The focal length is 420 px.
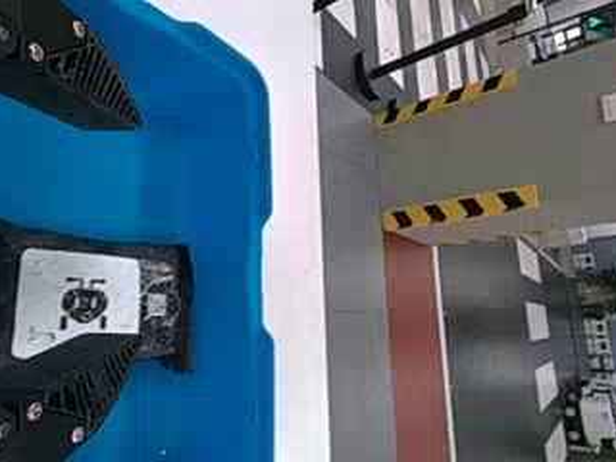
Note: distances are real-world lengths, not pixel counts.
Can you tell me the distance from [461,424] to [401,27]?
3.08m

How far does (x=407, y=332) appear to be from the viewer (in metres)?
2.59

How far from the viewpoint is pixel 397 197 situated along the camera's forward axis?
2.42m

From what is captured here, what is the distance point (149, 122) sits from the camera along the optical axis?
12.68 inches

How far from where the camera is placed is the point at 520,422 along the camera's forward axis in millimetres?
4688

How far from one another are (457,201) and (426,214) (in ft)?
0.61

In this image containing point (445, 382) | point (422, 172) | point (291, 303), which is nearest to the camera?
point (291, 303)

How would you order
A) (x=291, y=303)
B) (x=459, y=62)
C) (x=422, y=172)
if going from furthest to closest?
1. (x=459, y=62)
2. (x=422, y=172)
3. (x=291, y=303)

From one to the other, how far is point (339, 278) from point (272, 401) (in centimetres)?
171.0

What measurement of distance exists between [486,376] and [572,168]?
2.55m

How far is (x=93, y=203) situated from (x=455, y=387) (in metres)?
3.34

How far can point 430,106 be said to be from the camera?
2410mm

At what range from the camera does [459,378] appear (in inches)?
128.44

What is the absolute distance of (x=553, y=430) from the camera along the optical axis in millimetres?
6245

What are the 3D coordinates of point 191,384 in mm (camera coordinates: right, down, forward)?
(-82, 108, 289)

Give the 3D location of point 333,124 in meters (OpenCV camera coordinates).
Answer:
(0.132, -0.558, 2.186)

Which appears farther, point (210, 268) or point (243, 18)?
point (243, 18)

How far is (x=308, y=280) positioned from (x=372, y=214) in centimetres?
194.6

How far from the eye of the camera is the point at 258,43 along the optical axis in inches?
18.24

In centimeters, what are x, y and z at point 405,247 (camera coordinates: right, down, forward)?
(63.3, 10.7, 277.8)

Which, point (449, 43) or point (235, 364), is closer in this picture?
point (235, 364)

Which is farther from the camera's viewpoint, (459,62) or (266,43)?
(459,62)

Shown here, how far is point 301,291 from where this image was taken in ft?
1.49
